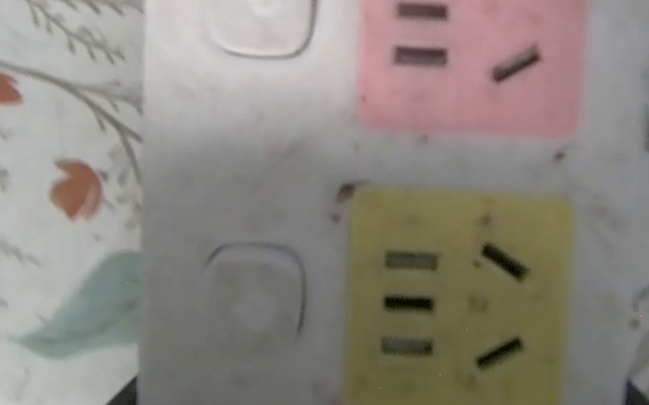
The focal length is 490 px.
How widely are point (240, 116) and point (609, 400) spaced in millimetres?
70

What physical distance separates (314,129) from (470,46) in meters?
0.026

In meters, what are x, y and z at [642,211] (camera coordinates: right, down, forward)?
(0.069, 0.002, 0.102)

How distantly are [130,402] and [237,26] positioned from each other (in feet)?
0.202

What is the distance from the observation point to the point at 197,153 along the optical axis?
0.075 m

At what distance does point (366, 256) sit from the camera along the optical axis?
0.250 ft

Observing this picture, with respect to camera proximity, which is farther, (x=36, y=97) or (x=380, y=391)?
(x=36, y=97)

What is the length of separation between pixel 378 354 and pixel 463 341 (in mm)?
13

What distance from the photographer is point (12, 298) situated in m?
0.117

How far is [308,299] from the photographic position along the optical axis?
78 mm

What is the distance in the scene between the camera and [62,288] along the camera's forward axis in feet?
0.378

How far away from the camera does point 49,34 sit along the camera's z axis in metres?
0.104

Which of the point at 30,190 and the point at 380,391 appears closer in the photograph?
the point at 380,391

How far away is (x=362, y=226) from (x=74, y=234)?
69 millimetres

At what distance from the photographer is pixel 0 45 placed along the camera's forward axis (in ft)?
0.346

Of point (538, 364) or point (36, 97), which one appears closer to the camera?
point (538, 364)

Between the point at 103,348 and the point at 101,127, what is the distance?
45 mm

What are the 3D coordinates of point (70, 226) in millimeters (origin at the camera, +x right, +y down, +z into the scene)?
(-53, 4, 112)

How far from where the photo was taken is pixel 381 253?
7.6 centimetres

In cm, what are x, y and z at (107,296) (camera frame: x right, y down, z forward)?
(-4.5, 1.7, 11.5)

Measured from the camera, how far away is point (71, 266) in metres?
0.114
